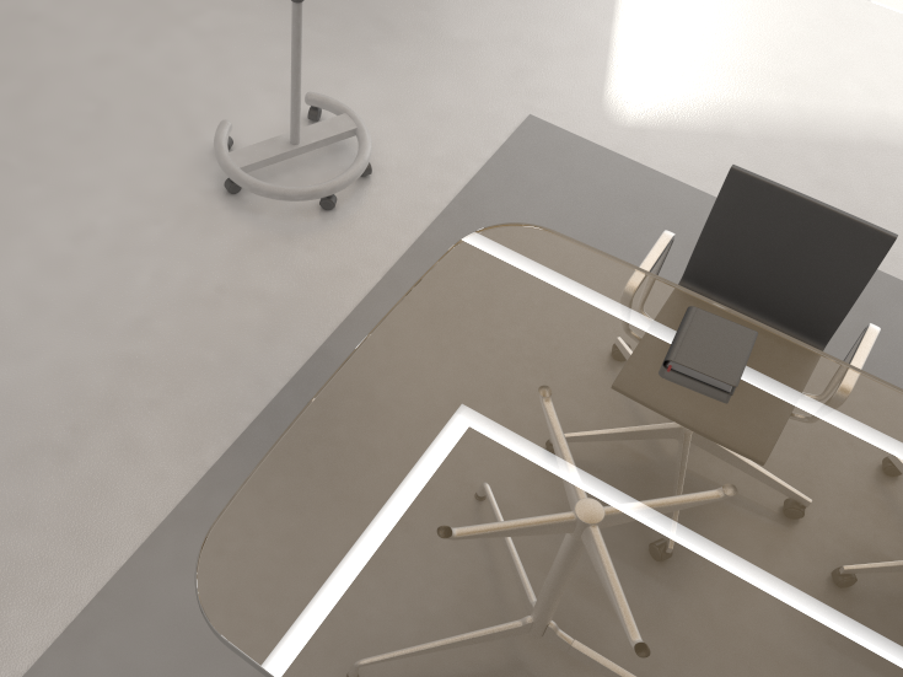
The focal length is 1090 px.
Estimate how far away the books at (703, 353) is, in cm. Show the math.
Endpoints: (673, 339), (744, 368)
Physical size ≈ 17.3 cm
Size in pixels = √((744 − 673)² + (368 − 339)²) = 77 px
Depth = focal length × physical size / size in pixels = 1090 × 17.3 / 77 = 244.9 cm
